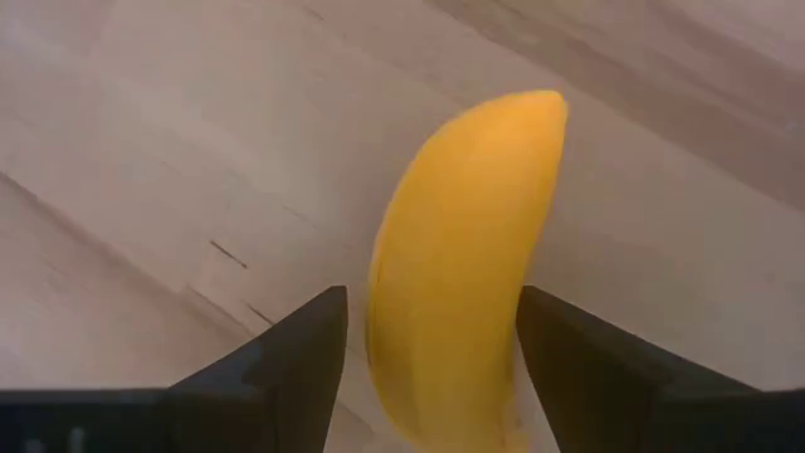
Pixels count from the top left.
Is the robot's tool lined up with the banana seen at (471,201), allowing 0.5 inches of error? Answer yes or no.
no
